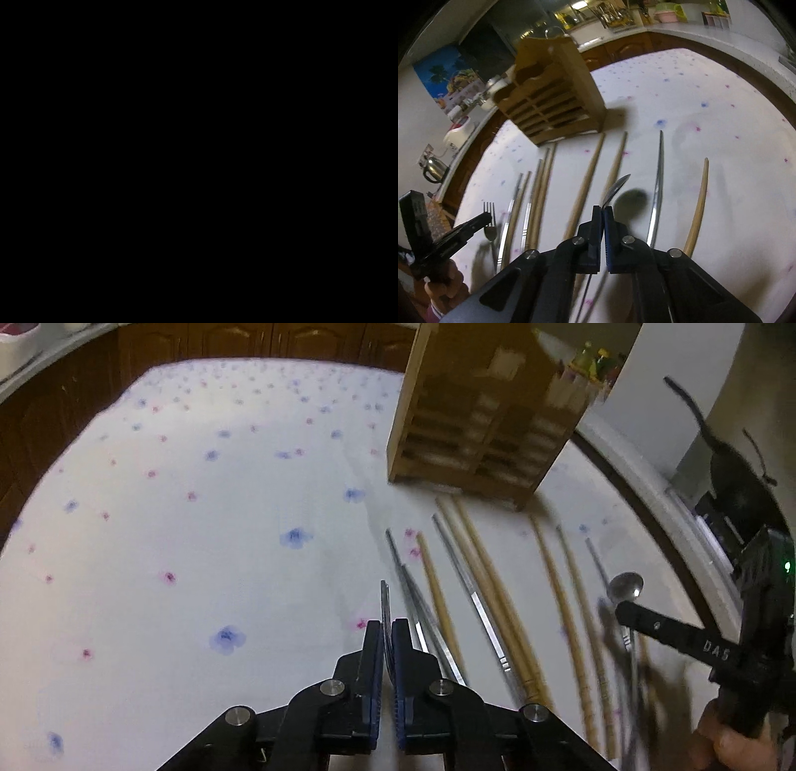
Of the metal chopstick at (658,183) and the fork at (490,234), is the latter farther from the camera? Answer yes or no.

Yes

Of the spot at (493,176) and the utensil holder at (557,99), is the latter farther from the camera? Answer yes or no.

No

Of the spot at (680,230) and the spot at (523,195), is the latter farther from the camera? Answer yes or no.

Yes

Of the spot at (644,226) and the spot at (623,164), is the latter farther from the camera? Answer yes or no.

Yes

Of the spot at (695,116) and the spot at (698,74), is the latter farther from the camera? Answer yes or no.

Yes

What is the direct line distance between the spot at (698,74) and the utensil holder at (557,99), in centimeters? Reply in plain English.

As the crow flies, the spot at (698,74) to the utensil holder at (557,99) is 25.6 centimeters.

